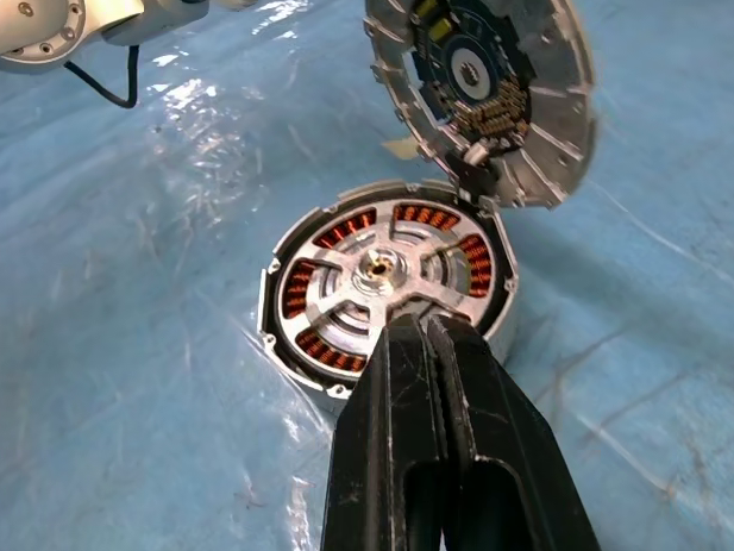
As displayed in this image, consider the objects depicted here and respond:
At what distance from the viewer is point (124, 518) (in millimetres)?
166

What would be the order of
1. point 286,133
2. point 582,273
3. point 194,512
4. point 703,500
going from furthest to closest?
point 286,133, point 582,273, point 194,512, point 703,500

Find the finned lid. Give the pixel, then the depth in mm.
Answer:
(491, 76), 130 mm

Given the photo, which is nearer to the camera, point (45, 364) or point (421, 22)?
point (421, 22)

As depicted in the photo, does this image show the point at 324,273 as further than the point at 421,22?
Yes

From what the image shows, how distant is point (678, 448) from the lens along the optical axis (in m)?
0.137

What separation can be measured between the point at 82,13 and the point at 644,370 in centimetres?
28.2

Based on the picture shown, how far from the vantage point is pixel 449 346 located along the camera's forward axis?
0.263ft

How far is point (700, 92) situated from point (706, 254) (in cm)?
10.3

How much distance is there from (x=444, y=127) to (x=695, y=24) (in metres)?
0.206

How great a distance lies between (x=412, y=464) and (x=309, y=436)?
0.383ft

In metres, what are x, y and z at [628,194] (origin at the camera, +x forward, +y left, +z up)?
(0.199, -0.111, 0.034)

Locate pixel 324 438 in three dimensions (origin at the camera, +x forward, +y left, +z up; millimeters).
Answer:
(167, 15, -58)

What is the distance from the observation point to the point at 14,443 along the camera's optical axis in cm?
20.1

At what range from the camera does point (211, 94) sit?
371 mm

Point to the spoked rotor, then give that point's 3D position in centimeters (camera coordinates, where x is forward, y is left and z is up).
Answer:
(345, 273), at (16.6, 0.7, 0.1)

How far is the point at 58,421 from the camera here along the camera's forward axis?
0.662 feet

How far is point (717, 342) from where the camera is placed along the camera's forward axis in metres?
0.152

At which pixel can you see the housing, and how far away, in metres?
(299, 356), 0.153 metres

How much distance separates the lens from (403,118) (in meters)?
0.172
